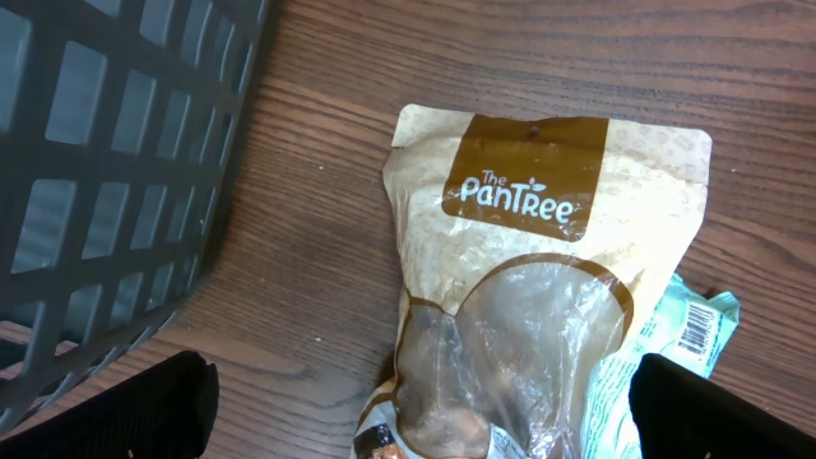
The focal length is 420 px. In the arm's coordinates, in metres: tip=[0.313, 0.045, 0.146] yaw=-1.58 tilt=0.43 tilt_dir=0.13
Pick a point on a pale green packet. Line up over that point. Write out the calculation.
Pale green packet: at (686, 330)
Going straight down, the gripper lands at: (422, 292)
Offset right in the picture ≈ 0.138 m
Offset up in the picture ≈ -0.021 m
Picture right, in the arm's axes = (cos(yaw), sin(yaw)) = (cos(-1.58), sin(-1.58)) = (-0.009, -1.000)
Picture up, in the arm's axes = (-sin(yaw), cos(yaw)) = (1.000, -0.009)
Move = offset right * picture right + offset up * picture up = 0.138 * (-0.009, -1.000) + (-0.021) * (1.000, -0.009) = (-0.022, -0.138) m
Target = tip + move = (0.313, 0.045) + (-0.022, -0.138) = (0.291, -0.093) m
Distance to move = sqrt((-0.022)^2 + (-0.138)^2) = 0.140 m
Already lined up (within 0.02 m)? 0.140 >= 0.02, so no
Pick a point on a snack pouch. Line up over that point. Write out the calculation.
Snack pouch: at (548, 205)
Going straight down, the gripper lands at: (422, 292)
Offset right in the picture ≈ 0.060 m
Offset up in the picture ≈ 0.043 m
Picture right, in the arm's axes = (cos(yaw), sin(yaw)) = (cos(-1.58), sin(-1.58)) = (-0.009, -1.000)
Picture up, in the arm's axes = (-sin(yaw), cos(yaw)) = (1.000, -0.009)
Move = offset right * picture right + offset up * picture up = 0.060 * (-0.009, -1.000) + 0.043 * (1.000, -0.009) = (0.042, -0.060) m
Target = tip + move = (0.313, 0.045) + (0.042, -0.060) = (0.355, -0.015) m
Distance to move = sqrt(0.042^2 + (-0.060)^2) = 0.073 m
Already lined up (within 0.02 m)? 0.073 >= 0.02, so no
